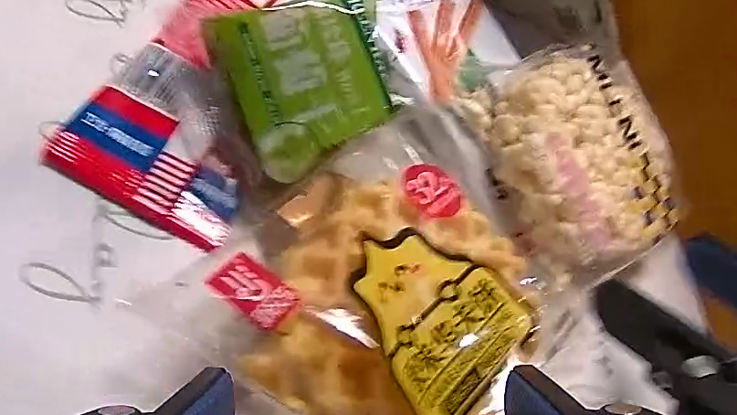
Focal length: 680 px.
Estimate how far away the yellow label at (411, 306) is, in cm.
17.8
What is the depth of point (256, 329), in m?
0.177
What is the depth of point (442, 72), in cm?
24.3
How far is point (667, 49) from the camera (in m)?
0.273
